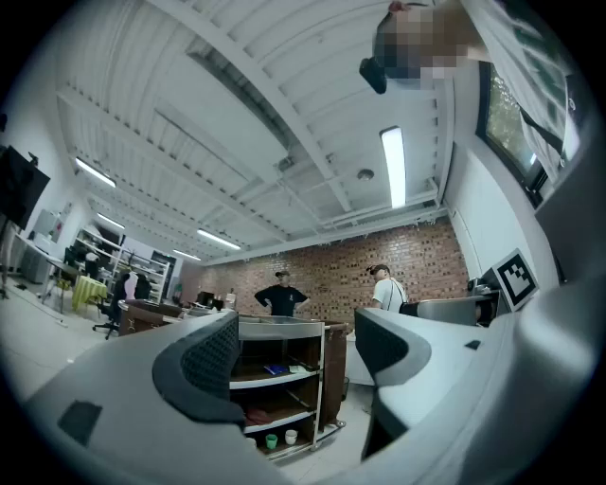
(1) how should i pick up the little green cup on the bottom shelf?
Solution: gently, by its sides, keeping it upright
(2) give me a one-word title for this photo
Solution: workshop
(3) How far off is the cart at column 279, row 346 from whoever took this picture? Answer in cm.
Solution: Approximately 103 centimeters.
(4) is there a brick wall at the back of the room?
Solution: yes, there's a brick wall along the back.
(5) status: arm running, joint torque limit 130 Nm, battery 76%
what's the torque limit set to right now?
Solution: 130 Nm
